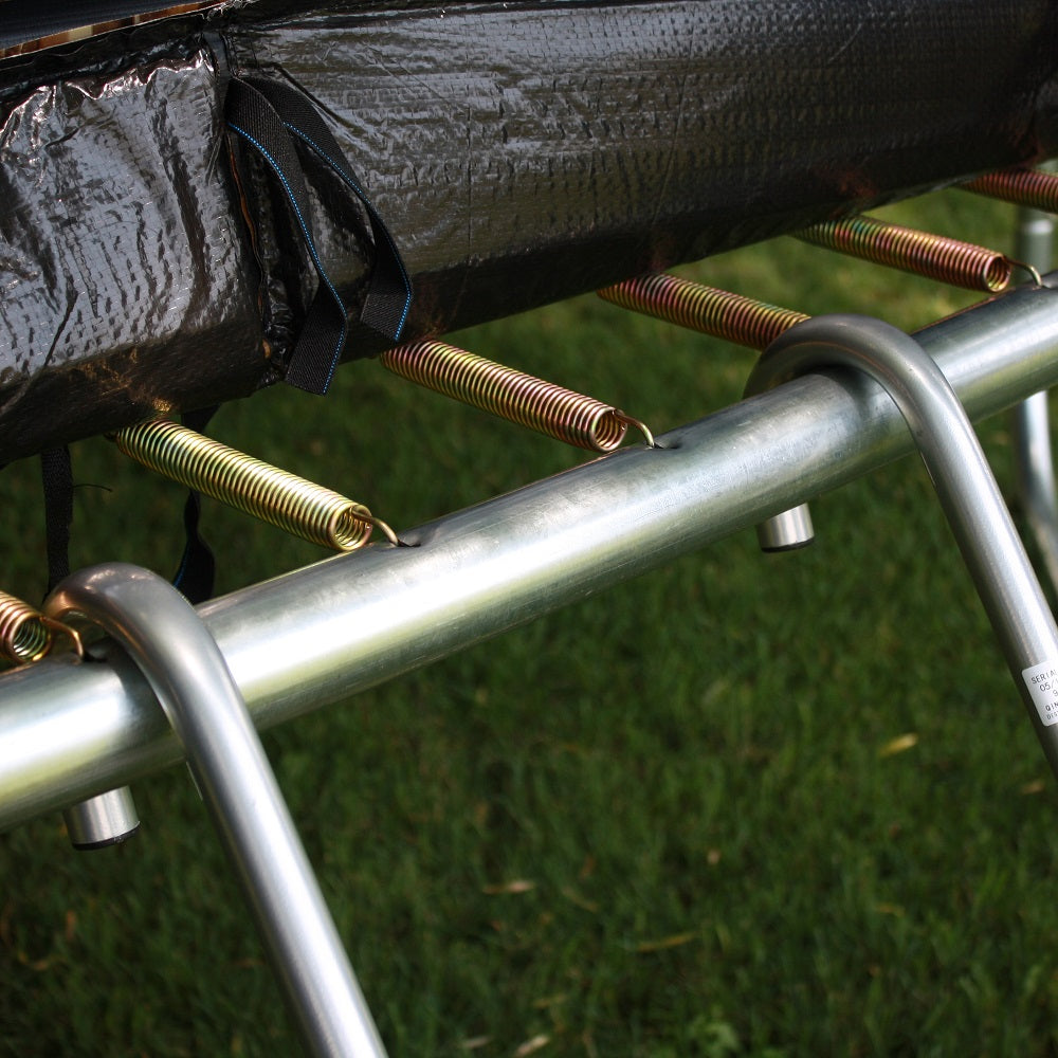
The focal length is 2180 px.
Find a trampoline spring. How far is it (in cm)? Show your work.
Pixel: (251, 485)
Endpoints: (120, 430), (399, 542)
Size in pixels = √((399 − 120)² + (542 − 430)²) = 301 px
Real size ≈ 14.8 cm
Depth = focal length × real size / size in pixels = 2180 × 14.8 / 301 = 107.2 cm
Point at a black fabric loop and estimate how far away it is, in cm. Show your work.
Pixel: (283, 156)
Endpoints: (268, 79), (327, 388)
Size in pixels = √((327 − 268)² + (388 − 79)²) = 315 px
Real size ≈ 16.3 cm
Depth = focal length × real size / size in pixels = 2180 × 16.3 / 315 = 112.8 cm
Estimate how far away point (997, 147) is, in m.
1.418
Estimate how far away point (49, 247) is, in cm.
105.7
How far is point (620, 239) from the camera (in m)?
1.253
